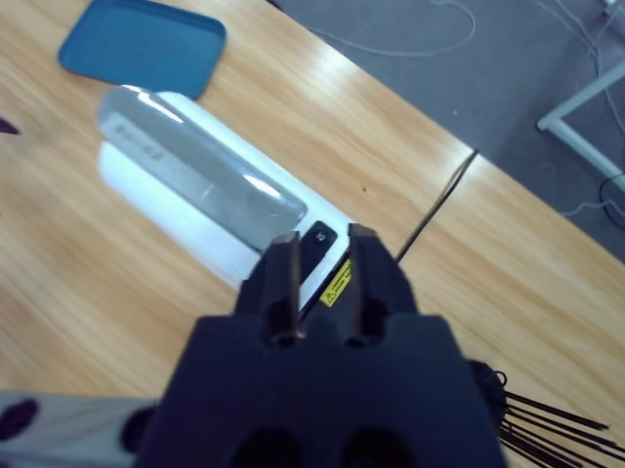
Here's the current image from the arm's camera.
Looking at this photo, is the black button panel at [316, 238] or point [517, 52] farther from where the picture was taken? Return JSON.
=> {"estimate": "point [517, 52]"}
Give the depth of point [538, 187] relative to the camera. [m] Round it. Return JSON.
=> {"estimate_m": 1.44}
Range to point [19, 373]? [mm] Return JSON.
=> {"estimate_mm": 348}
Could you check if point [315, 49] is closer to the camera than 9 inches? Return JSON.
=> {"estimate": false}
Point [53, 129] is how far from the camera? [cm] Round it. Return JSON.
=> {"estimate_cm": 42}
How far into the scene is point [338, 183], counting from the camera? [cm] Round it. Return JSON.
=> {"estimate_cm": 46}
